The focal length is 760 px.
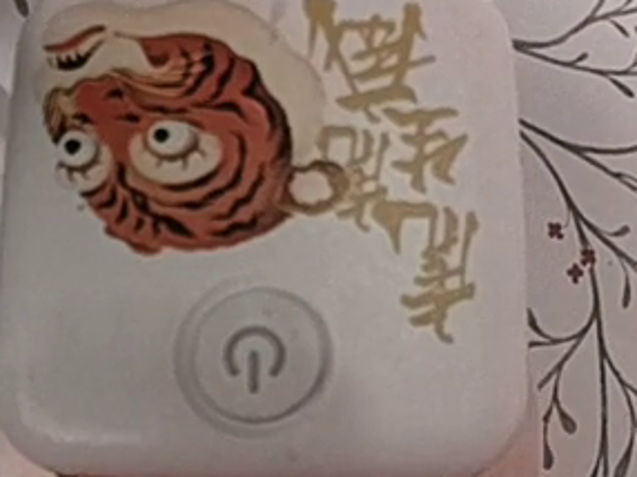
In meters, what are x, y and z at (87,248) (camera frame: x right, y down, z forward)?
(-0.023, 0.001, 0.073)

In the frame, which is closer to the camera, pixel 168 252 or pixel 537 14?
pixel 168 252

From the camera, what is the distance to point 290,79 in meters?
0.077

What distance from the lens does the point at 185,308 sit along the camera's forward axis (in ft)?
0.238

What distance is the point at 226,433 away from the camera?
0.071 metres

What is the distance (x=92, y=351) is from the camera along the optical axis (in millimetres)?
72

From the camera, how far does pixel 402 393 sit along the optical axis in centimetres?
7.3

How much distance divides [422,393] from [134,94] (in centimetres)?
4.2

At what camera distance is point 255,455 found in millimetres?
71

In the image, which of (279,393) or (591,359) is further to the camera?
(591,359)

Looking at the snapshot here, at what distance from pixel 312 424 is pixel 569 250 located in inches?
4.40

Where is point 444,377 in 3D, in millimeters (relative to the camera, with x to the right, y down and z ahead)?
(12, 14, 73)

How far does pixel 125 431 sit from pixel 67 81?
0.037m

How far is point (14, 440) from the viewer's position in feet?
0.234

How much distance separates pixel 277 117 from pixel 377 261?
1.8 cm

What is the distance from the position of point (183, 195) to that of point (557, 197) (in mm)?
116

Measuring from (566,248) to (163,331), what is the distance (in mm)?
118

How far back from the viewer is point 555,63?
0.572 feet

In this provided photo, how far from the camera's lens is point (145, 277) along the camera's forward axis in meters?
0.073

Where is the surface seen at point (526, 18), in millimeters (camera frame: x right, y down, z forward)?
(51, -53, 176)

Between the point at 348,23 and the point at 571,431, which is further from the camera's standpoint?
the point at 571,431
